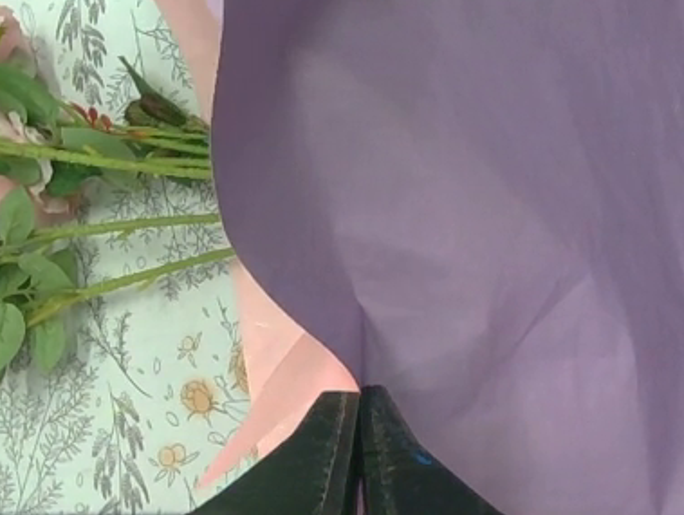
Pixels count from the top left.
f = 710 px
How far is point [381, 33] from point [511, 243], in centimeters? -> It's about 5.4 cm.
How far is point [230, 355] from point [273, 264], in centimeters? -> It's about 25.8 cm.
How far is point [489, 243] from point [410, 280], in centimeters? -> It's about 2.1 cm.
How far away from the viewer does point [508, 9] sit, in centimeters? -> The camera is 17.0 cm from point [508, 9].
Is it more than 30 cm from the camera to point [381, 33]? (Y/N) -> N
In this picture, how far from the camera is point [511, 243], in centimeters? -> I'd say 16.2 cm.
